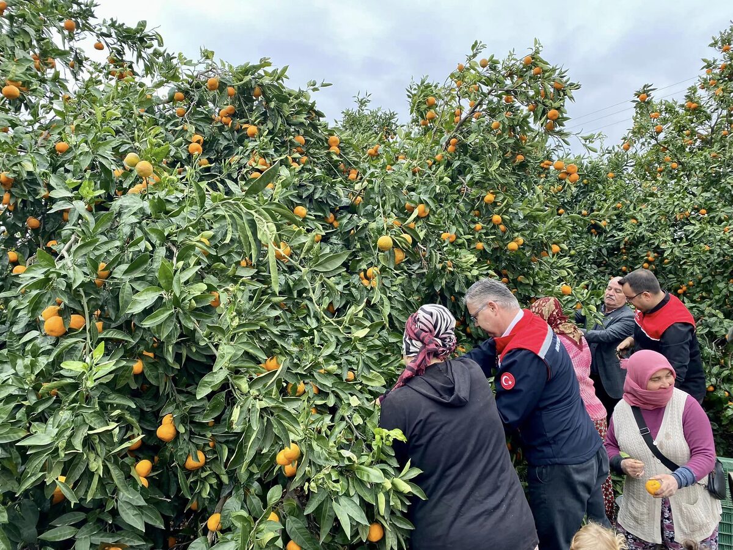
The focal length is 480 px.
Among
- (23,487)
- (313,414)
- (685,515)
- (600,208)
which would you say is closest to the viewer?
(23,487)

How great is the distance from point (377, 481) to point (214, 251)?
0.79 meters

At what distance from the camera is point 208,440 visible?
141 cm

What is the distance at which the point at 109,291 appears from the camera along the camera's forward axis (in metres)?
1.37

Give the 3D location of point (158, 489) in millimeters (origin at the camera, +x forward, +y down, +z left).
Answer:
(1467, 651, 633)

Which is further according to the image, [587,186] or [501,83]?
[587,186]

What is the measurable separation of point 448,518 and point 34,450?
1.13m

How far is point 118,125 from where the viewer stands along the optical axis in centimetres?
200

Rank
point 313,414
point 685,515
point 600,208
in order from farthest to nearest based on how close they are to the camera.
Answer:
point 600,208 → point 685,515 → point 313,414

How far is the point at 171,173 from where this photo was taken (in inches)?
76.4

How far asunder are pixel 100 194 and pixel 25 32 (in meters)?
1.68

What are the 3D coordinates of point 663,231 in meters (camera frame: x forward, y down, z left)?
(4.62, -0.41, -2.84)

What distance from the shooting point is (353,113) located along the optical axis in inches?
268

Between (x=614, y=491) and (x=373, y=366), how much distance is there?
1.94 metres

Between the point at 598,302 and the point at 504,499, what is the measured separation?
1962 mm

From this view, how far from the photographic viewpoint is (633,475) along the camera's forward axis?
210cm

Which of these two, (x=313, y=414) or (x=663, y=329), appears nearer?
(x=313, y=414)

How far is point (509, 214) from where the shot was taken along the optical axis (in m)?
2.86

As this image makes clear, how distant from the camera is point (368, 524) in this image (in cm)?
128

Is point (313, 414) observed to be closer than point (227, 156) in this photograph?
Yes

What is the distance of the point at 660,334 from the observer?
2922mm

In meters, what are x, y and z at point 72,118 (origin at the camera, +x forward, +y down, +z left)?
(2.09, -0.68, 1.27)

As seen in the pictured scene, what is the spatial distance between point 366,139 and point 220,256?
9.18 feet
